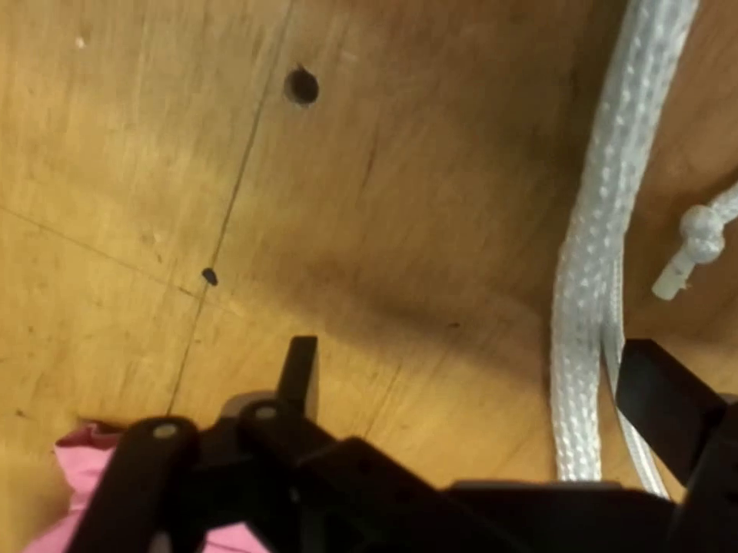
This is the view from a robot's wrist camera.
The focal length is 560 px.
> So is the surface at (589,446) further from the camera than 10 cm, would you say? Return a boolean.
true
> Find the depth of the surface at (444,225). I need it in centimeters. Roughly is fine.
about 16 cm
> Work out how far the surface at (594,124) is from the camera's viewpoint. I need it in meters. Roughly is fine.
about 0.14 m
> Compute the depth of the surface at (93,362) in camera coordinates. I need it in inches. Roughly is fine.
about 9 in
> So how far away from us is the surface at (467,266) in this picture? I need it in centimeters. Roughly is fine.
about 17 cm
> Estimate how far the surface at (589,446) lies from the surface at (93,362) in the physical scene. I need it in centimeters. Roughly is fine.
about 18 cm
